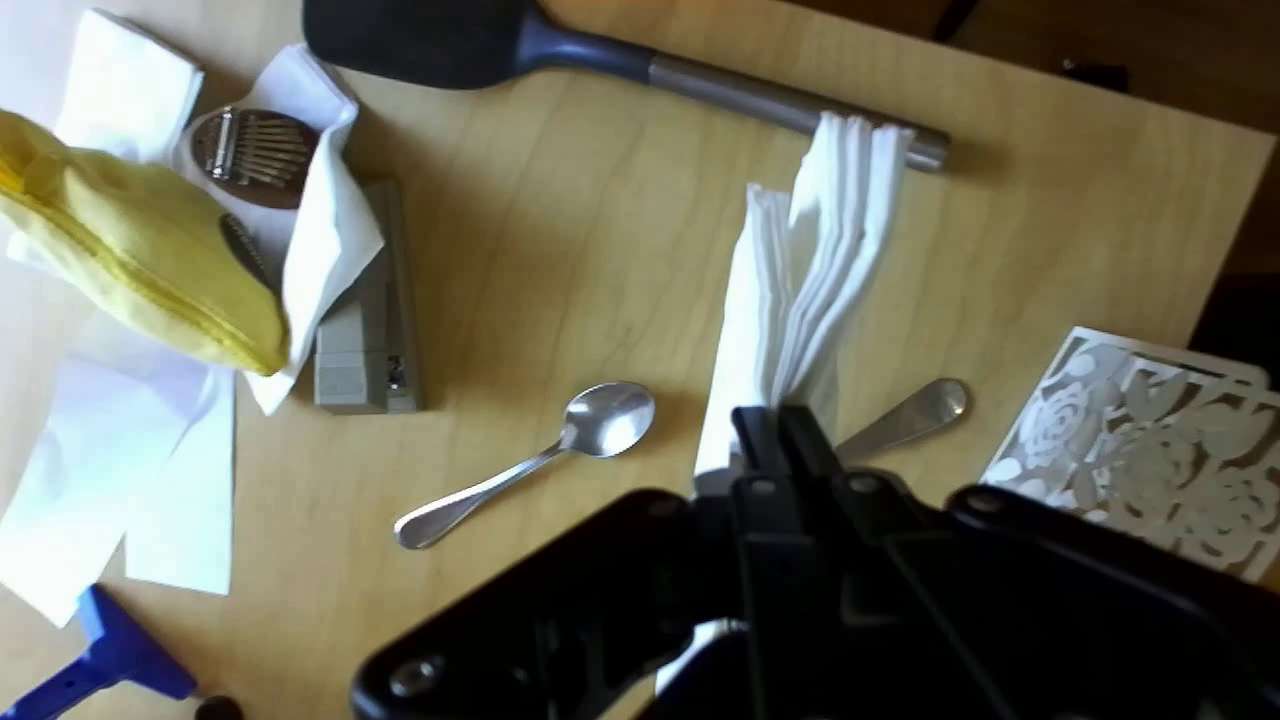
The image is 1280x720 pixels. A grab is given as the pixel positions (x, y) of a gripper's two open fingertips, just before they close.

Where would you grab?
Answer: [[557, 365], [621, 487]]

